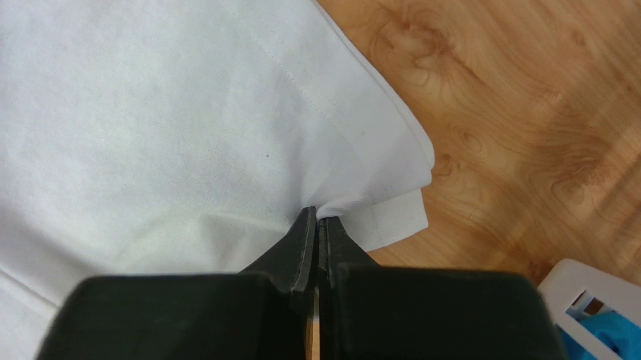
**Can you tell if the surface at <178, 144> is more than 5 centimeters away from the camera? (Y/N)**
Y

**how far is it the surface at <154, 102> to the surface at <296, 228>**
Best guess: 7.8 centimeters.

**Compute the depth of the surface at <454, 339> in camera coordinates.**
It's about 3.0 centimeters away.

**Depth-wise, the surface at <148, 234> or the surface at <296, 228>: which comes first?**
Going with the surface at <296, 228>.

**What's the length of the vector from the surface at <178, 144> to the surface at <454, 339>?**
~13.3 centimeters

